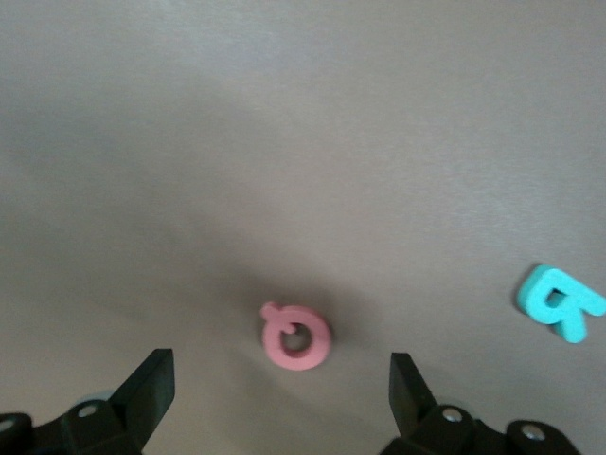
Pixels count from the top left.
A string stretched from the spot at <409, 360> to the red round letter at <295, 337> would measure 6 cm.
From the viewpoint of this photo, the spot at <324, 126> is 17 cm away.
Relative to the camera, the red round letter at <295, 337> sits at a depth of 19 cm.
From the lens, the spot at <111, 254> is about 19 cm away.
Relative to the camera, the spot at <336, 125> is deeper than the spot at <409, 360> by 3 cm.
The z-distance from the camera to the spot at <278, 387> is 19 cm.
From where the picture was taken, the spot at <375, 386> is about 19 cm away.
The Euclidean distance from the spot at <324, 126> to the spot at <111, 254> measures 12 cm.
